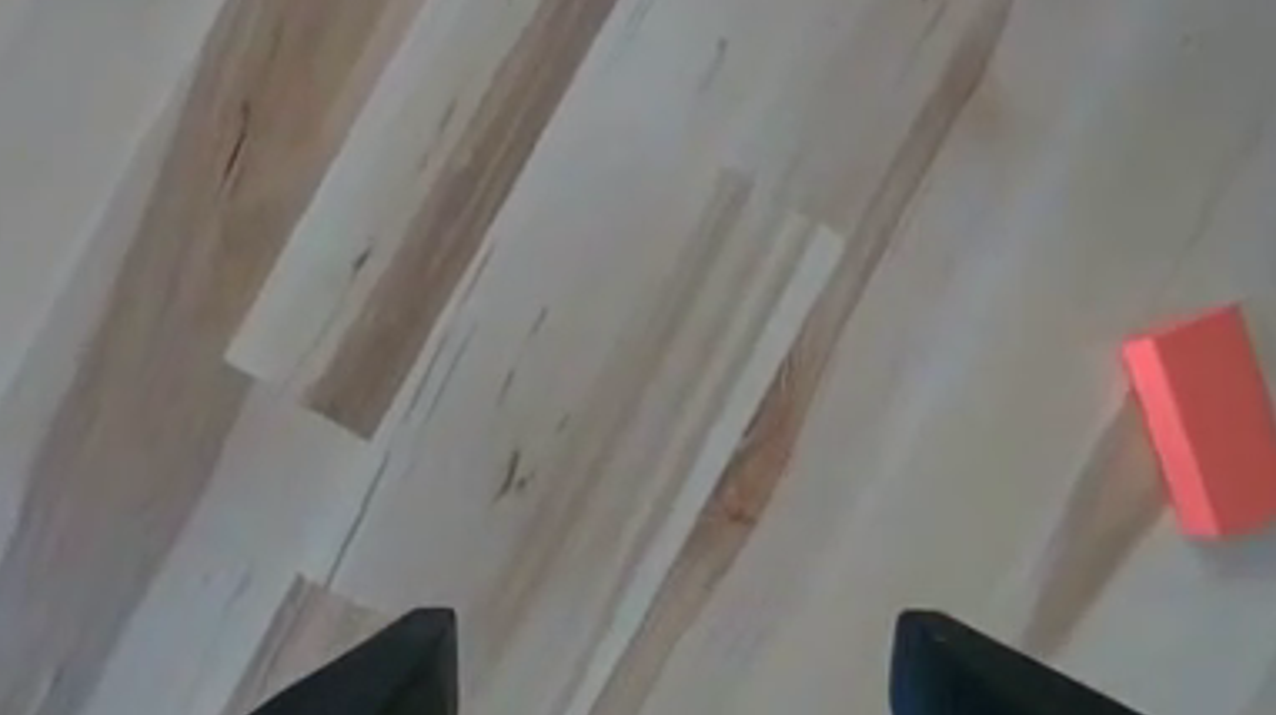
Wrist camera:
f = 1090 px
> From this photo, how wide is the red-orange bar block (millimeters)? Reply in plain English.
Approximately 33 mm.
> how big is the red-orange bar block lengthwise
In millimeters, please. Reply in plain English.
About 64 mm.
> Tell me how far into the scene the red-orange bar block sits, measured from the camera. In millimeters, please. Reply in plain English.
About 301 mm.
